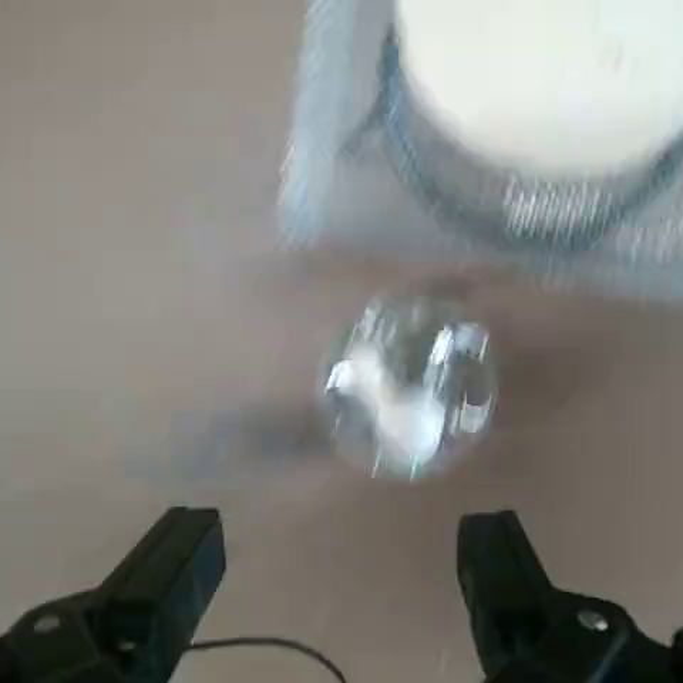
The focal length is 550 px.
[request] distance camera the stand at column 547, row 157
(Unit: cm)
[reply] 13.5 cm
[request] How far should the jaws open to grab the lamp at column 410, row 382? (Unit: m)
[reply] 0.088 m
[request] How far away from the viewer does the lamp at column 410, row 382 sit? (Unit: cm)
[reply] 28.0 cm
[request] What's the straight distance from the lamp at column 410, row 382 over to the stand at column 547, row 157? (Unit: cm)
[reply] 16.1 cm
